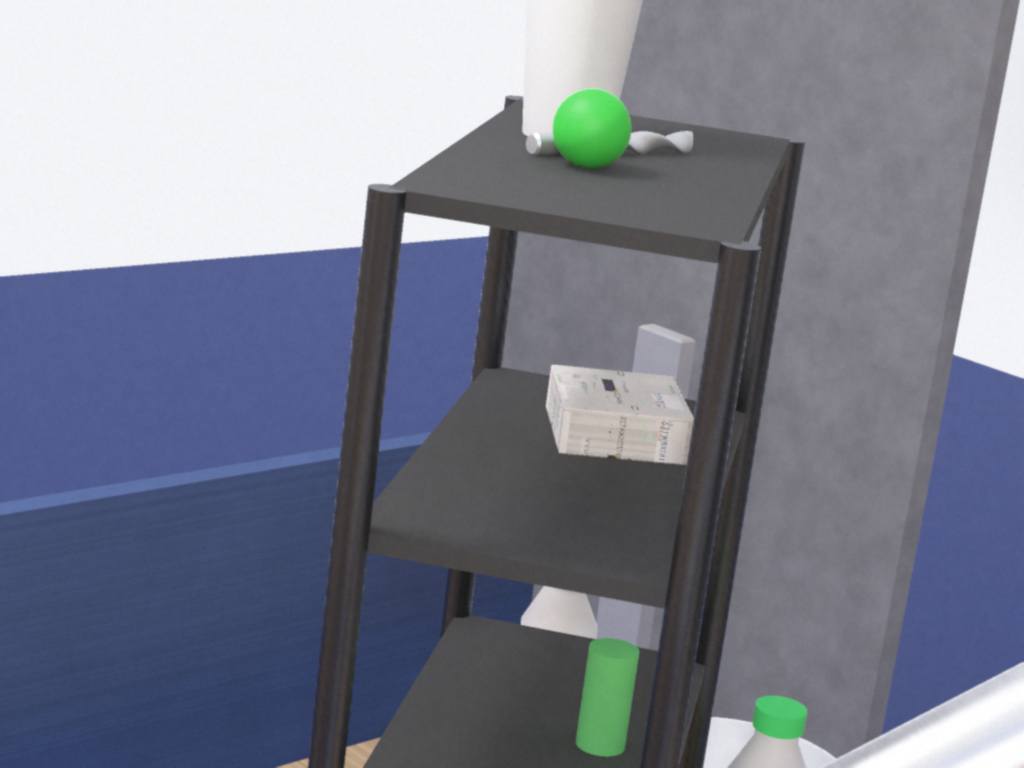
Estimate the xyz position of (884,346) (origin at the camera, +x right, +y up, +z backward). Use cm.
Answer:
(54.7, 5.5, -308.4)

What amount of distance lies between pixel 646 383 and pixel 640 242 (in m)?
0.276

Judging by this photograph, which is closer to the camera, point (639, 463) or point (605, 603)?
point (639, 463)

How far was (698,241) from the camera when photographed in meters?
0.931

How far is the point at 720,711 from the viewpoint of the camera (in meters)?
3.405

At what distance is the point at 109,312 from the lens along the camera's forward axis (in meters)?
5.758

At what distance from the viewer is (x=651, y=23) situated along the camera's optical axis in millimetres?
3352

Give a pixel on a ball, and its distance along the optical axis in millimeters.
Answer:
(591, 128), 1035 millimeters

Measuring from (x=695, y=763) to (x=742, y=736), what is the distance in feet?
0.663

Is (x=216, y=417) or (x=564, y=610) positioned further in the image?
(x=216, y=417)

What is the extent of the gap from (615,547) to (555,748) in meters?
0.202

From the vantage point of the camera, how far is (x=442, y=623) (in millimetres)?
1344

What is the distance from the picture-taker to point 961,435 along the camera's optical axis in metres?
5.620

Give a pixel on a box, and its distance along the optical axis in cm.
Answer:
(618, 415), 114.4 cm

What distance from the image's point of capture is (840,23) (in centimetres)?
307.9

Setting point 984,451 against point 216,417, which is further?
point 984,451

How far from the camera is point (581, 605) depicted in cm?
150.8

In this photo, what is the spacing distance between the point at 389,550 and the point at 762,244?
35.5 centimetres

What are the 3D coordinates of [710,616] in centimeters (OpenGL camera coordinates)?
(12.3, -14.4, -130.3)
